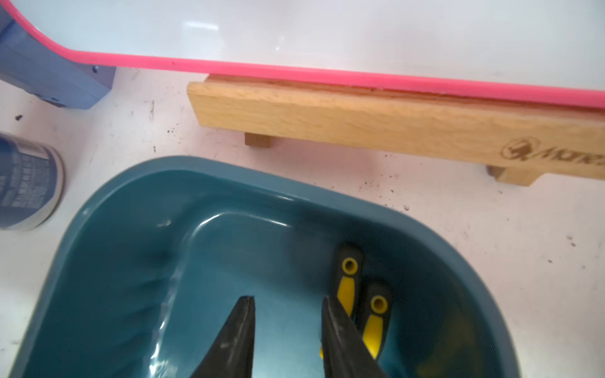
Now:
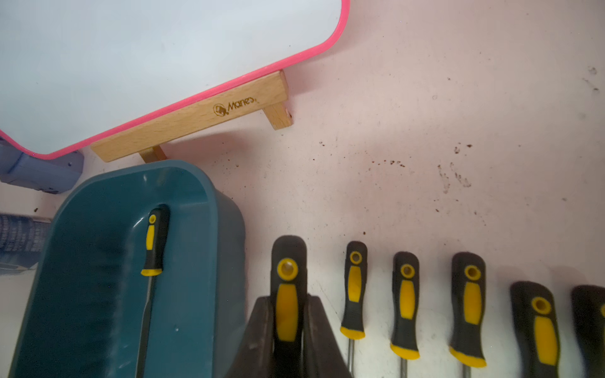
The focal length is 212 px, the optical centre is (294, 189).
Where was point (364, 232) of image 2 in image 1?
out of view
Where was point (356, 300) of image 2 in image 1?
out of view
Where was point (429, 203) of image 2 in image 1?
out of view
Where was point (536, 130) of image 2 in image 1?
out of view
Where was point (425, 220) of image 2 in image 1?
out of view
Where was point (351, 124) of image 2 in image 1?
out of view
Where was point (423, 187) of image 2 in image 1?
out of view
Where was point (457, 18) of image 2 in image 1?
out of view
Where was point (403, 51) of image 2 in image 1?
out of view
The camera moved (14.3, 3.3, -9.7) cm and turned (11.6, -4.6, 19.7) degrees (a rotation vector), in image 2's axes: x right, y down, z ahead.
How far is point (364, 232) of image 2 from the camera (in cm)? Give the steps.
Same point in image 1: out of view, so can't triangulate
Estimated depth: about 17.1 cm
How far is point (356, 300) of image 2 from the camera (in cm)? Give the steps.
Same point in image 1: out of view, so can't triangulate
Estimated depth: about 14.9 cm
